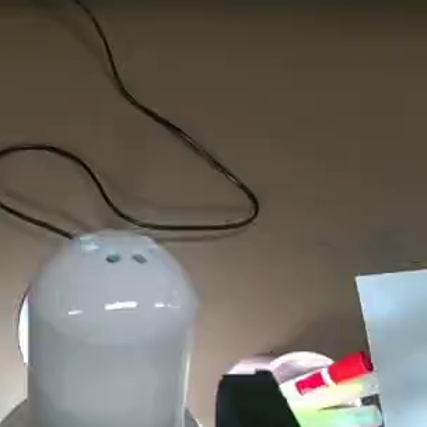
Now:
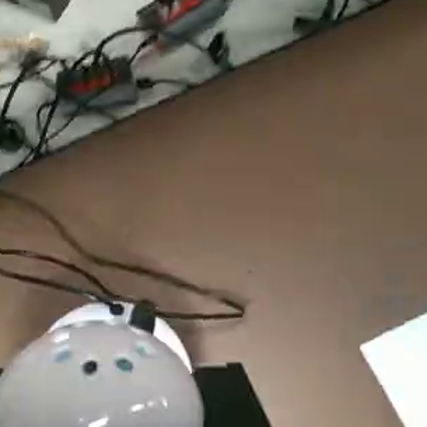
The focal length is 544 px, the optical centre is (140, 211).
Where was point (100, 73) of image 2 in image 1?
out of view
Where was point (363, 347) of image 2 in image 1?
[357, 279]
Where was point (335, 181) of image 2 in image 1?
[380, 123]
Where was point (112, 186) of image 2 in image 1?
[172, 39]
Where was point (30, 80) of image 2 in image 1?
out of view
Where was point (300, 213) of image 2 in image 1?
[340, 138]
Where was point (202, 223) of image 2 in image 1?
[247, 109]
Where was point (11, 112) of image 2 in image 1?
out of view
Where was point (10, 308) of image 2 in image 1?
[25, 110]
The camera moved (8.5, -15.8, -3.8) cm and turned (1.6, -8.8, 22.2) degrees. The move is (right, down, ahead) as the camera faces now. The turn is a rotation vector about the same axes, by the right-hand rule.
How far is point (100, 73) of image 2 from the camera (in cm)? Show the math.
Match in image 1: out of view, so can't triangulate
Depth ~ 63.6 cm
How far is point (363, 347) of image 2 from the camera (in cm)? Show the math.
Match in image 1: (357, 279)
Lens distortion: small
Corrected for the turn = (357, 279) rotated by (-1.6, 8.8, -22.2) degrees = (473, 189)
Disparity in y = 189 - 347 = -158 px
Pixels from centre = 189 - 211 = -22 px
Depth = (focal length * move down - pixels from centre * move ahead) / disparity = (544 * (-15.8) - (-22) * (-3.8)) / (-158) = (-8595.2 - 83.6) / (-158) = -8678.8 / (-158) = 54.9 cm
